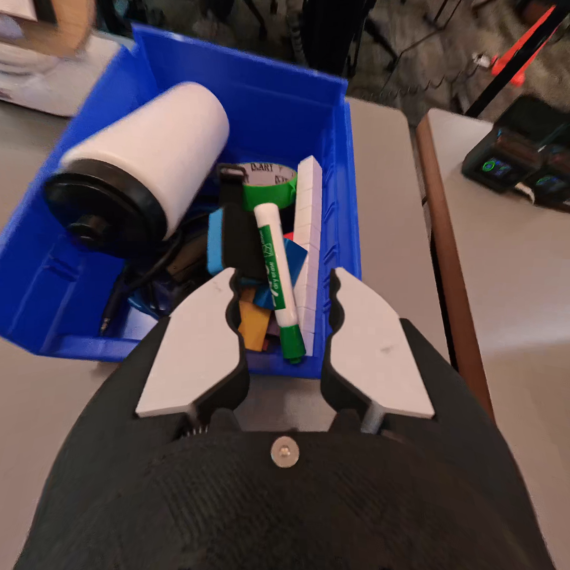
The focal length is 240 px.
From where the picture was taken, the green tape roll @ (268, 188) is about 230 mm away.
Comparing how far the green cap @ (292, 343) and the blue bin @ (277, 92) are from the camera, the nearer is the green cap.
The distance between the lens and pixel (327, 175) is 257 mm.
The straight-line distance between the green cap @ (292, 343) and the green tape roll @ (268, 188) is 148 mm.
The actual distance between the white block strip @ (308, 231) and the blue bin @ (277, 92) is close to 167 mm.
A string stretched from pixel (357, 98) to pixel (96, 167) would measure 2026 mm.
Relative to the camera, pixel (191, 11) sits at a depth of 1621 mm.
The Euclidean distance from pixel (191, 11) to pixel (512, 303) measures 2473 mm.
